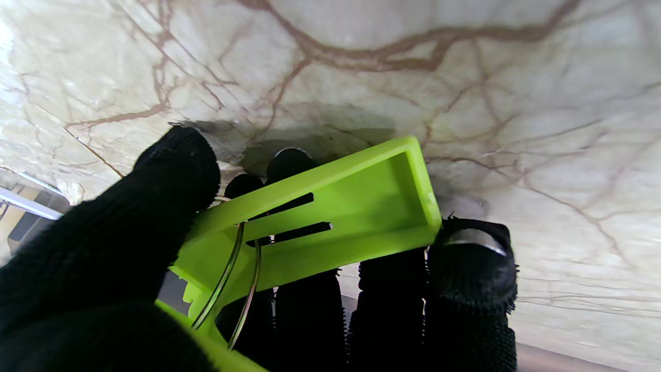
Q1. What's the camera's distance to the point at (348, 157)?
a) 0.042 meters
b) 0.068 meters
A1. b

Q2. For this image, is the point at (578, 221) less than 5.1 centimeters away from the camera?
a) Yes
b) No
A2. b

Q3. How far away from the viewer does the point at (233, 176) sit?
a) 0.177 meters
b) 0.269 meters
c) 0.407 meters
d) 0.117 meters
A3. d

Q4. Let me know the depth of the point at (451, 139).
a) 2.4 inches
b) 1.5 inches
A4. a

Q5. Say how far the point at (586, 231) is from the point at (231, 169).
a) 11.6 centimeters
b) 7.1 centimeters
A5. a

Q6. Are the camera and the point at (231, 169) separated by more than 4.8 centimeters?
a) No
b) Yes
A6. b

